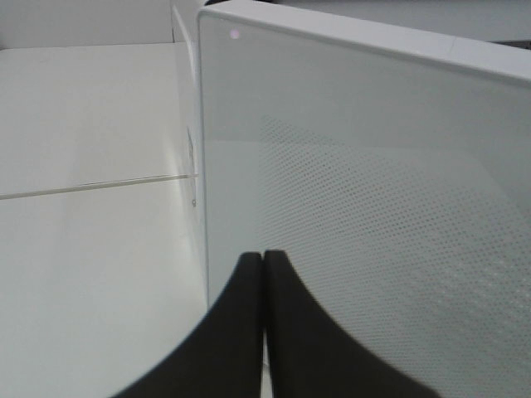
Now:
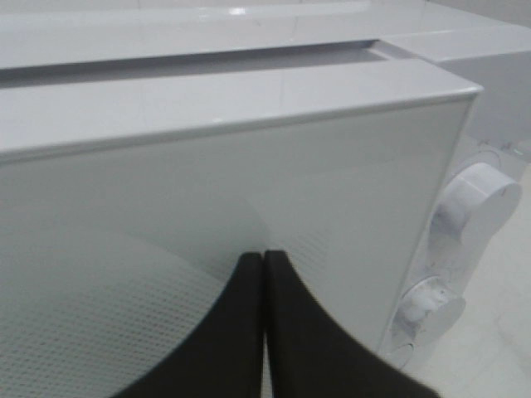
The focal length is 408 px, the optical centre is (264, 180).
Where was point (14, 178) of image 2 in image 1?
out of view
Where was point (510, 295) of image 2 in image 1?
out of view
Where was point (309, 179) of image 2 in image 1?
out of view
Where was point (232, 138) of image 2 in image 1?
out of view
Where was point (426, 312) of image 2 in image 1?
out of view
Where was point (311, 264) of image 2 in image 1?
out of view
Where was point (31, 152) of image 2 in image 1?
out of view
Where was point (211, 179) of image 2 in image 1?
out of view
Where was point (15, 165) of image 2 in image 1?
out of view
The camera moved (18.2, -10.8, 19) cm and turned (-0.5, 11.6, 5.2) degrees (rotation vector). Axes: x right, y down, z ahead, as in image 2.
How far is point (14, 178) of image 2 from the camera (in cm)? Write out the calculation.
Same point in image 1: out of view, so can't triangulate
Depth by eye ~ 8.2 cm
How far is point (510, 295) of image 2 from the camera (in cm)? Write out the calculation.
Same point in image 1: out of view, so can't triangulate
Depth by eye ~ 40.4 cm
